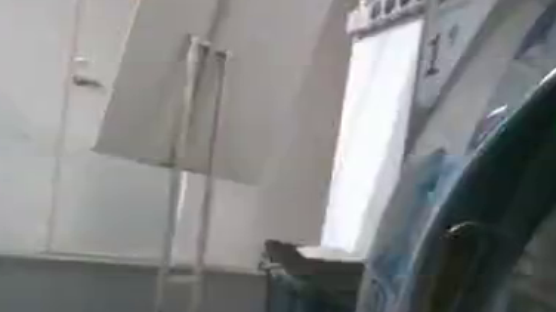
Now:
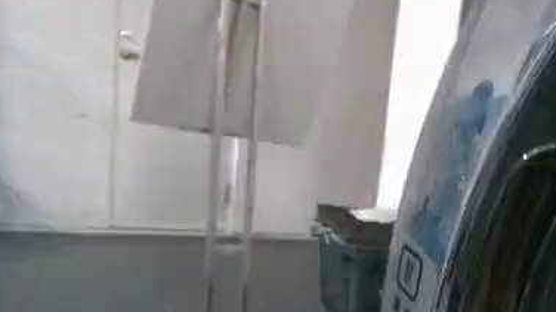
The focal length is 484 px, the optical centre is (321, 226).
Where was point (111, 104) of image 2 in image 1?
[60, 128]
